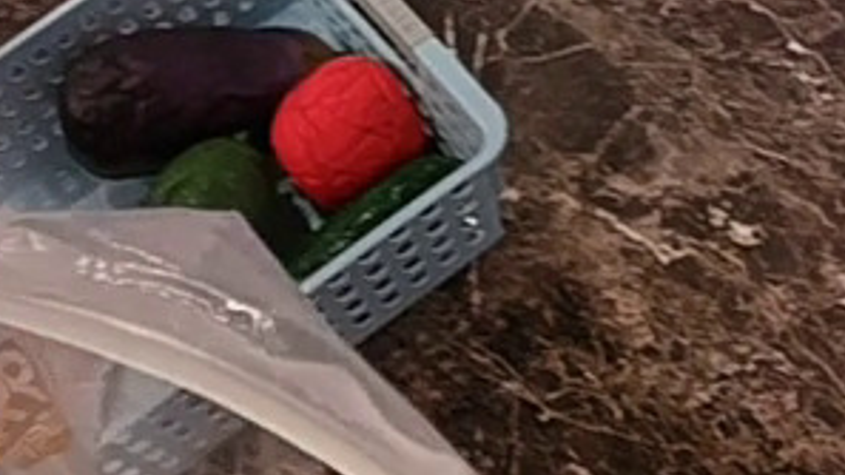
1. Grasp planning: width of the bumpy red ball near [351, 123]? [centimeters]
6.1cm.
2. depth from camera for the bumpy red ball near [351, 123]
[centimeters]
40.8cm.
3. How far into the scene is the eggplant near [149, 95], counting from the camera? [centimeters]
41.4cm.
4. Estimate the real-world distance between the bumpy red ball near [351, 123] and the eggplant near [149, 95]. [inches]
3.9in.
